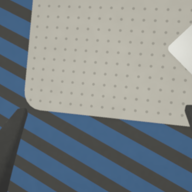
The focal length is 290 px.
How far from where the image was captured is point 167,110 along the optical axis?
0.214 metres

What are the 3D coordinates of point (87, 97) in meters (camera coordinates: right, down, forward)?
(-0.007, 0.001, 0.228)

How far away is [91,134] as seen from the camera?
228mm

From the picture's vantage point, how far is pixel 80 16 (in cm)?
23.0

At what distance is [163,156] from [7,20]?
0.553ft

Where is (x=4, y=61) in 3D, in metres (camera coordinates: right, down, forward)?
(-0.077, -0.029, 0.245)

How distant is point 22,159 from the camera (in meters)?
0.240

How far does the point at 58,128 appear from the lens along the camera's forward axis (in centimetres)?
23.4

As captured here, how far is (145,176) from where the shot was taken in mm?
218

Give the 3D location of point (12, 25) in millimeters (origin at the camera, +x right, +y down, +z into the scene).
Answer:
(-70, -60, 244)

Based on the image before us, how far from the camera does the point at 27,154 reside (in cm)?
23.9

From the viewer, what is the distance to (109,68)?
22.4cm

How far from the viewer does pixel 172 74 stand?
8.40 inches
